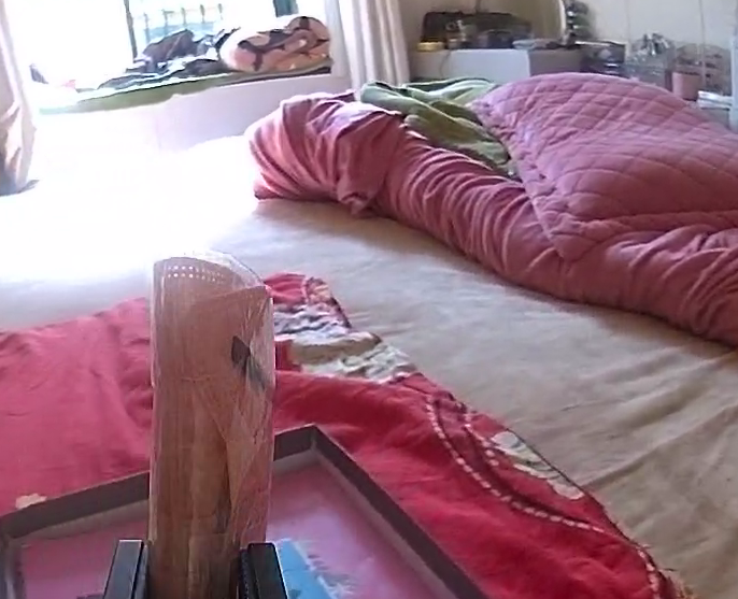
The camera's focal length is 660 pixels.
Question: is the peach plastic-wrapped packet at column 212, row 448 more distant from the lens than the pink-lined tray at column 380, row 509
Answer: no

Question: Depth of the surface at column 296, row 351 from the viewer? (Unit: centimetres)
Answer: About 61.6 centimetres from the camera.

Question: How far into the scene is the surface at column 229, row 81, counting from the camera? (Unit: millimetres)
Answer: 2997 millimetres or so.

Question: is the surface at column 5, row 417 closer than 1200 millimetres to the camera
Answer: yes

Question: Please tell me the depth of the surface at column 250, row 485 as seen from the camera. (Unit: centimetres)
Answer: Looks like 11.0 centimetres.

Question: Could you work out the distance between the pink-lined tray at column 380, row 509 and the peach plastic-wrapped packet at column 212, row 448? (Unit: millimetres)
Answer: That's roughly 294 millimetres.

